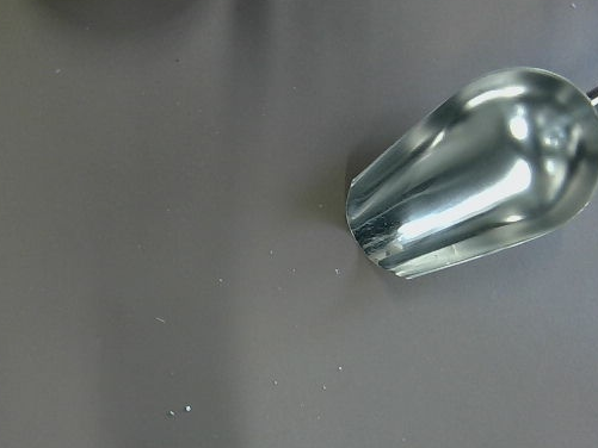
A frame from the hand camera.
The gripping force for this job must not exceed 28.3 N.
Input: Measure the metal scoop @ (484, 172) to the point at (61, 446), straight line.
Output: 317 millimetres.
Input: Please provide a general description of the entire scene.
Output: A shiny metal scoop lies on a plain grey surface at the right side of the view, with its handle extending out of the frame. Several tiny pale specks are scattered across the surface. A dark, blurred shape is partly visible along the top edge at the left.
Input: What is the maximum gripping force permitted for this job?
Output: 28.3 N
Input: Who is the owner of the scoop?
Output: The photo cannot show this.
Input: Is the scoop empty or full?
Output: It appears to be empty.
